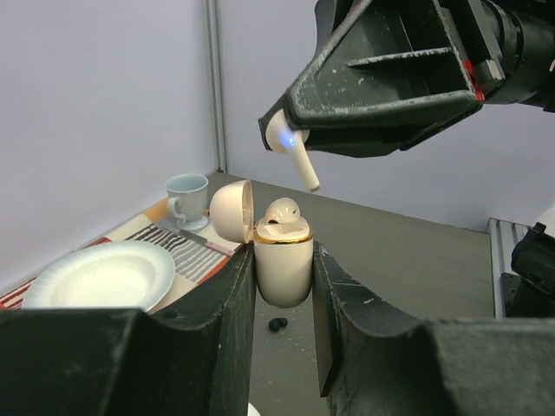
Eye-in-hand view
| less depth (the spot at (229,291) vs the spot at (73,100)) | the spot at (229,291) |
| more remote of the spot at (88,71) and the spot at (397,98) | the spot at (88,71) |
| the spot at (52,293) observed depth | 492 millimetres |
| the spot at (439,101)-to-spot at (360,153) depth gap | 35 millimetres |
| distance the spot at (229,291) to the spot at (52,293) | 524 millimetres |
